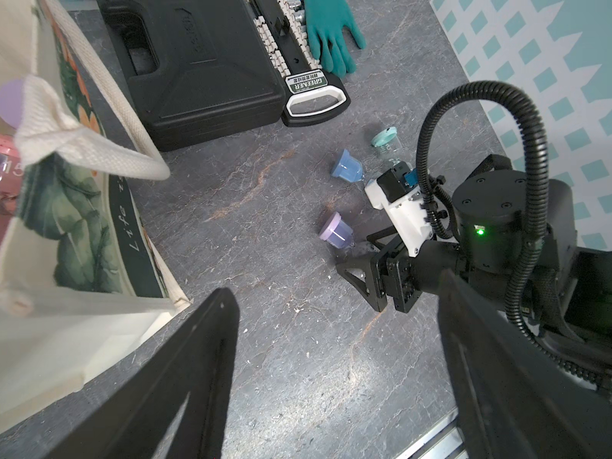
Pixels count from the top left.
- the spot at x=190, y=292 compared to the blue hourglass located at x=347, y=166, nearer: spot at x=190, y=292
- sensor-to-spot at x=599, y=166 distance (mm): 475
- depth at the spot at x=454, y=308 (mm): 85
